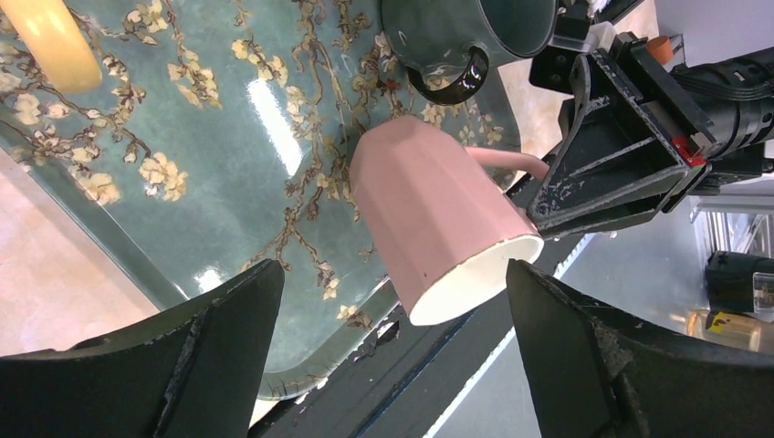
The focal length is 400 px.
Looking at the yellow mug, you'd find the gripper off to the right in this shot.
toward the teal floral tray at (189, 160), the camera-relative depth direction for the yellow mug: farther
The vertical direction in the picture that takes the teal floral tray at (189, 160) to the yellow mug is up.
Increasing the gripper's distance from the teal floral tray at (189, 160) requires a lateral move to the right.
